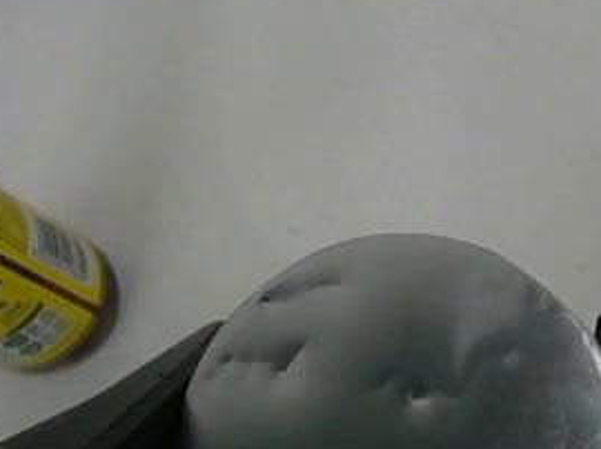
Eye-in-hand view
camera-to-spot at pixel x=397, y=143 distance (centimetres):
28.1
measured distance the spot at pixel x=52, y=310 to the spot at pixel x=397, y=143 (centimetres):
11.2
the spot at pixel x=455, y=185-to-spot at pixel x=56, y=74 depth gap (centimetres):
5.2
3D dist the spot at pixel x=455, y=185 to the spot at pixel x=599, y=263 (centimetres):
5.1
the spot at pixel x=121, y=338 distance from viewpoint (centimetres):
28.0
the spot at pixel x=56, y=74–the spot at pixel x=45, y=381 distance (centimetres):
10.8
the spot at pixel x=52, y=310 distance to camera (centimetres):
25.2
